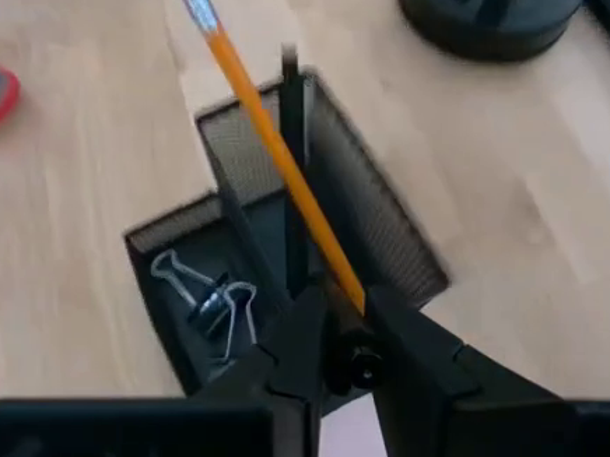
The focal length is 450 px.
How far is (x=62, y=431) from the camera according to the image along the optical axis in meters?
0.04

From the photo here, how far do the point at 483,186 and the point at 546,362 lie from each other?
10.5cm

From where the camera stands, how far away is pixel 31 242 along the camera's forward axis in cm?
25.4

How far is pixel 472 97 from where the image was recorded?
30.0 centimetres

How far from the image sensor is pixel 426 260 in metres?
0.15

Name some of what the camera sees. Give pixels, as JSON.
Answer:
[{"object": "orange pencil", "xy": [266, 129]}, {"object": "black pen", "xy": [295, 236]}]

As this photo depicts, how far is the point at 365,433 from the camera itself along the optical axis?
0.706ft

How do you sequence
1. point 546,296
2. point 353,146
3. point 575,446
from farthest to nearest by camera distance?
1. point 546,296
2. point 353,146
3. point 575,446

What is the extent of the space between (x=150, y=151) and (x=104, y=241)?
0.205 ft

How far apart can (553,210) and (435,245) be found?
77mm

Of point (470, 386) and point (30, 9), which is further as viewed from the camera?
point (30, 9)

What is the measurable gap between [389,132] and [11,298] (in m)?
0.24

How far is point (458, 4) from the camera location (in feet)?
0.97

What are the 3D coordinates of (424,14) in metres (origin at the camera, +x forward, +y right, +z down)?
(0.304, 0.081, -0.144)

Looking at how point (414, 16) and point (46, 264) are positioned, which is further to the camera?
point (414, 16)

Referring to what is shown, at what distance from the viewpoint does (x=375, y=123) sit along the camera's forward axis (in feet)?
0.95

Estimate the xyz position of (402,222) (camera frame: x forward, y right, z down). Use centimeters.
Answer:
(15.8, 3.4, -0.2)

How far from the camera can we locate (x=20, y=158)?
0.27m
